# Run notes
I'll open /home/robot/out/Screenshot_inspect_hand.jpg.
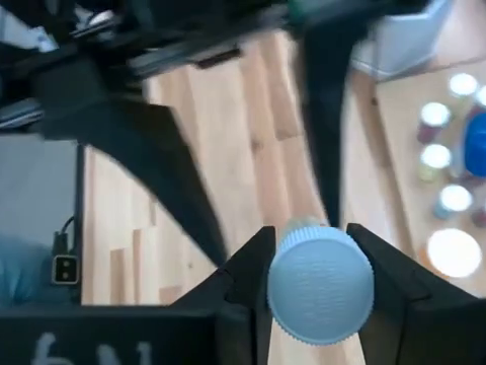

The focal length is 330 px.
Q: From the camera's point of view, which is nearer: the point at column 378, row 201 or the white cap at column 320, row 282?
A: The white cap at column 320, row 282
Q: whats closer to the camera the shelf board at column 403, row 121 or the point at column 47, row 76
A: The point at column 47, row 76
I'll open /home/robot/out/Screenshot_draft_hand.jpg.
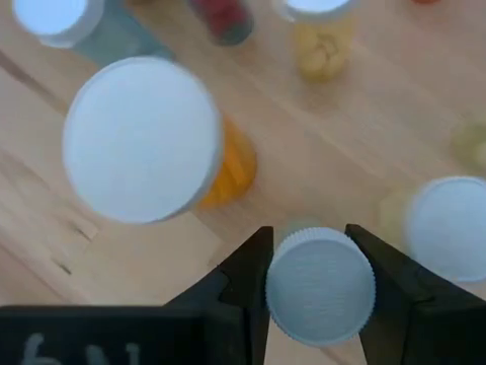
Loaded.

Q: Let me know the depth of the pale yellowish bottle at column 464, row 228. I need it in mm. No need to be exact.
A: 73 millimeters
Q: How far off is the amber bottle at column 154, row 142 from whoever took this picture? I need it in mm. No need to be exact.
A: 90 millimeters
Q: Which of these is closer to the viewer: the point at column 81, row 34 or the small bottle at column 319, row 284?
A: The small bottle at column 319, row 284
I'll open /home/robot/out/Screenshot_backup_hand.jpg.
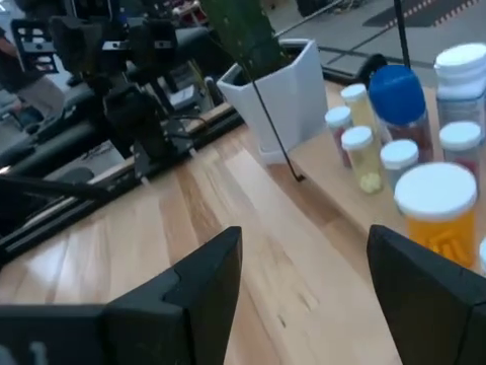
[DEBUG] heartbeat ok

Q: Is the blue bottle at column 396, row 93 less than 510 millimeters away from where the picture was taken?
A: Yes
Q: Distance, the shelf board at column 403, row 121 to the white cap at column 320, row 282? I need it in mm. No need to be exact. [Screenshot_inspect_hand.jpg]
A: 402 millimeters
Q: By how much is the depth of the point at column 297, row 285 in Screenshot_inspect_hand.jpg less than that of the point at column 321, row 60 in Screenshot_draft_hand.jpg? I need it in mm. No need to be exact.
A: 56 millimeters
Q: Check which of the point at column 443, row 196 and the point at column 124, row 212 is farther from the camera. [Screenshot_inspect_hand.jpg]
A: The point at column 124, row 212
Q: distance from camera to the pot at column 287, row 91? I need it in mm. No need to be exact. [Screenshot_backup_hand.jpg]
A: 416 millimeters
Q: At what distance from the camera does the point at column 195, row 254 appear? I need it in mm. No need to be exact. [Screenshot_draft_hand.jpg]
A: 205 millimeters
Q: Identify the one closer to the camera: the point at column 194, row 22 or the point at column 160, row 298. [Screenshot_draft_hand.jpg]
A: The point at column 194, row 22
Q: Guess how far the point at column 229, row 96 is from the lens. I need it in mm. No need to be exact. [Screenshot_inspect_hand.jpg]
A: 574 millimeters
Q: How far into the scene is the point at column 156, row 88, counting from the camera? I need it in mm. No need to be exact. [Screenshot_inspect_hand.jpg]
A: 635 millimeters
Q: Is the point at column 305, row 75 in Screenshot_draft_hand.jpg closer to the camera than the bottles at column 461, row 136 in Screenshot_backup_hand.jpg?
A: Yes
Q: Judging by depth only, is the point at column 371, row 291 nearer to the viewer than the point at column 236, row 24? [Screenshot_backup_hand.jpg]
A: Yes
